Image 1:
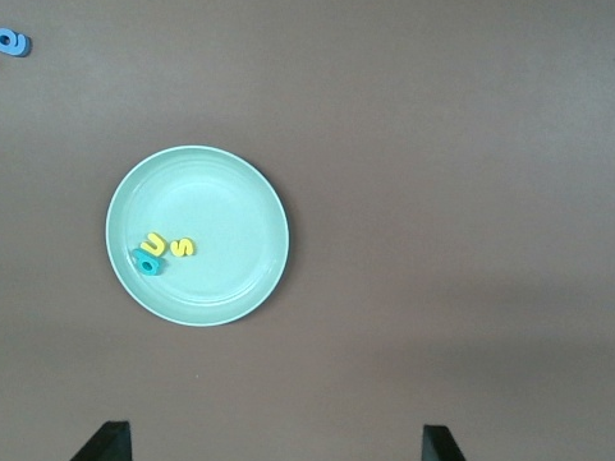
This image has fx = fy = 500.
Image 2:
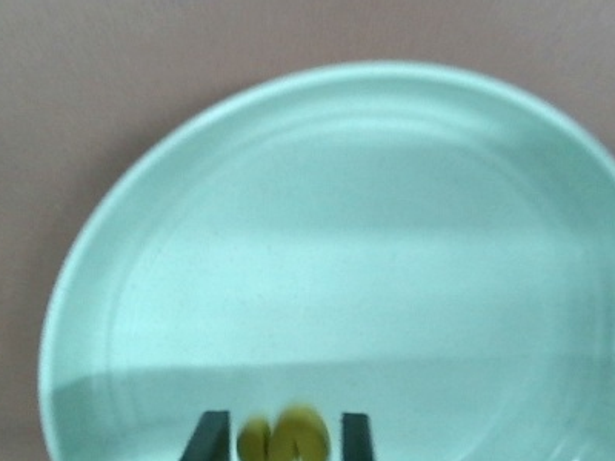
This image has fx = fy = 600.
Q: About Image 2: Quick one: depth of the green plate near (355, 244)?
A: approx. 192 mm
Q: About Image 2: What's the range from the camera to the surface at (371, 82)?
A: approx. 163 mm
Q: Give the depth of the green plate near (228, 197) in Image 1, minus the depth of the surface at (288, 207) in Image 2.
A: 367 mm
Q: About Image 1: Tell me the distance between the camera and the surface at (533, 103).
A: approx. 536 mm
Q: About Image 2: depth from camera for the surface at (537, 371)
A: approx. 209 mm
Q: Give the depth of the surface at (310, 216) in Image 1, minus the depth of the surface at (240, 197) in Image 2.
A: 378 mm
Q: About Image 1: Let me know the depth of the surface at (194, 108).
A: approx. 545 mm
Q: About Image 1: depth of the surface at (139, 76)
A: approx. 541 mm
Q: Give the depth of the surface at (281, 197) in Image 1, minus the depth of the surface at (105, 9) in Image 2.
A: 385 mm
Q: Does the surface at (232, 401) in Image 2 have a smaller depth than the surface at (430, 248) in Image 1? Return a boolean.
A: true
